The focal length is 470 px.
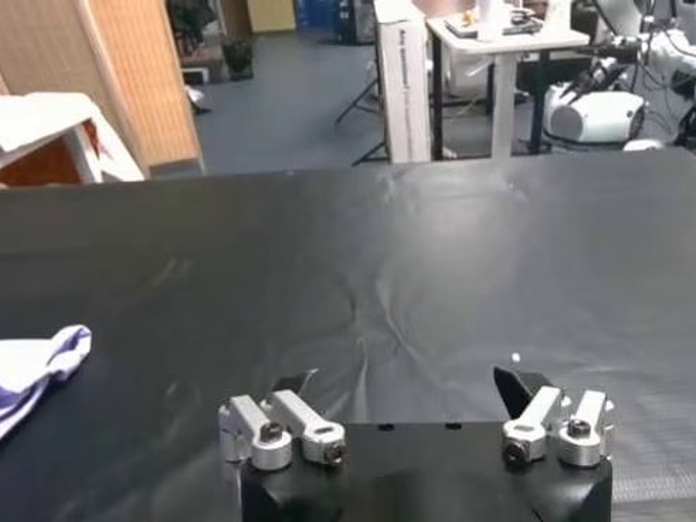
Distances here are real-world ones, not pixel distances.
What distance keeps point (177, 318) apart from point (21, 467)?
14.5cm

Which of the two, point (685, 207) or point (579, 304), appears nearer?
point (579, 304)

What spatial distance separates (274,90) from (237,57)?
0.88 meters

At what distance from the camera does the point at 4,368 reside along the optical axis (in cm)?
35.6

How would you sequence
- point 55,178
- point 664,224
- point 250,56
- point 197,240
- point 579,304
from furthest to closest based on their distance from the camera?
point 250,56
point 55,178
point 197,240
point 664,224
point 579,304

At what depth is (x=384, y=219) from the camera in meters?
0.51

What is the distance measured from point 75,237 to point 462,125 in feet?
9.39

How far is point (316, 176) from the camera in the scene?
2.042 feet

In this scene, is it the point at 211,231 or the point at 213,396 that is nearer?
the point at 213,396

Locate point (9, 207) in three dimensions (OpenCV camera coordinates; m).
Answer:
(-0.445, -0.070, 0.652)

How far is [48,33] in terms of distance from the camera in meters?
2.07

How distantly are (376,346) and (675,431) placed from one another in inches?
7.84

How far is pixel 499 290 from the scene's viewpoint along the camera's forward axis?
38.7 centimetres

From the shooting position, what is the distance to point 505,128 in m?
1.46

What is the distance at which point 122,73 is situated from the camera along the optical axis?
2.31 meters

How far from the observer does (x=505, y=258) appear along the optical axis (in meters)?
0.42

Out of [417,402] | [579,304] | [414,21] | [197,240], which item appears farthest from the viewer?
[414,21]

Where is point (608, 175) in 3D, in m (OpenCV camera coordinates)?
(0.313, -0.103, 0.535)

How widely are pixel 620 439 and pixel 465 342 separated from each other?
11.8cm

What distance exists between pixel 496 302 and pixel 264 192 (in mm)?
343

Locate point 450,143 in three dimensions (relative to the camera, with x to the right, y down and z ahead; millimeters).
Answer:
(627, -712, 2821)

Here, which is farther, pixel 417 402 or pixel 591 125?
pixel 591 125

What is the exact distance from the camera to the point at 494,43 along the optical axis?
1.23 m
